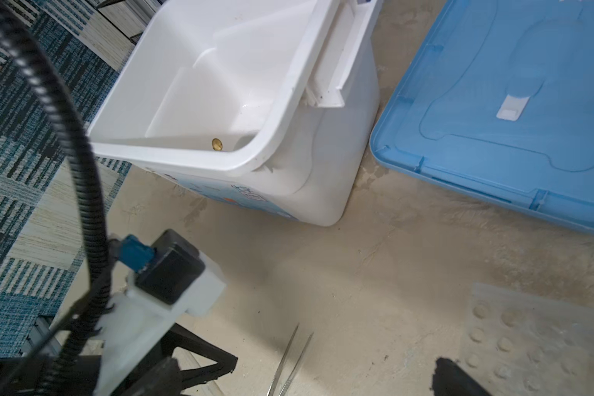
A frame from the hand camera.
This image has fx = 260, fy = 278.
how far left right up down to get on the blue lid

You'd go 218 millimeters to the right and 66 millimeters up.

